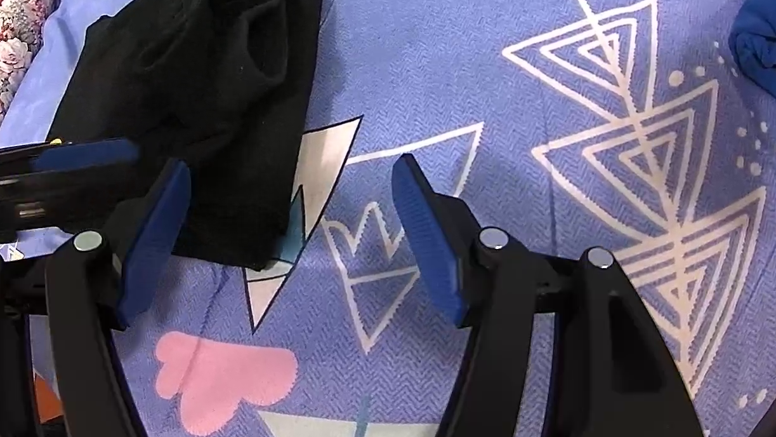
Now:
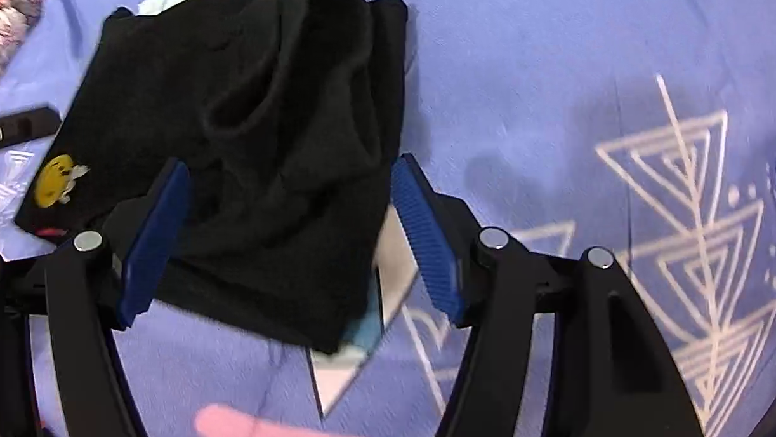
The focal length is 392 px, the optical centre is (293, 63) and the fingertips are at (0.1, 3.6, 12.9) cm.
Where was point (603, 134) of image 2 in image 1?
[510, 38]
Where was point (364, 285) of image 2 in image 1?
[288, 203]
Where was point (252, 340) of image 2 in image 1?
[198, 267]
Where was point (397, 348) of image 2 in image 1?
[317, 258]
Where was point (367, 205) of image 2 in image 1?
[283, 134]
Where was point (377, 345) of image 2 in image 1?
[300, 256]
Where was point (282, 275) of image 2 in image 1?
[218, 207]
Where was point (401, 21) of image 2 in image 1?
out of view
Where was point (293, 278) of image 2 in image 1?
[227, 207]
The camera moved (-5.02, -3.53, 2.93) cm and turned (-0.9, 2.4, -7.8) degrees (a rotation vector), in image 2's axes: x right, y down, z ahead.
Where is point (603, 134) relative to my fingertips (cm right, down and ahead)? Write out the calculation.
Match in image 1: (510, 38)
Lens distortion: too large to triangulate
Estimated depth ≈ 14.1 cm
Right of the camera ≈ 14.7 cm
Down from the camera ≈ 3.4 cm
From the fingertips = (right, down, depth) − fingertips = (14.7, 3.4, 14.1) − (0.1, 3.6, 12.9) = (14.6, -0.2, 1.2) cm
Would closing now pinch that exact spot? no
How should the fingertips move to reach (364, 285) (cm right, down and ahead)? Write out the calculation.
Match in image 1: (288, 203)
Lens distortion: too large to triangulate
Estimated depth ≈ 14.8 cm
Right of the camera ≈ 3.1 cm
Down from the camera ≈ 9.6 cm
From the fingertips = (right, down, depth) − fingertips = (3.1, 9.6, 14.8) − (0.1, 3.6, 12.9) = (3.0, 6.0, 1.9) cm
Would closing now pinch that exact spot? no
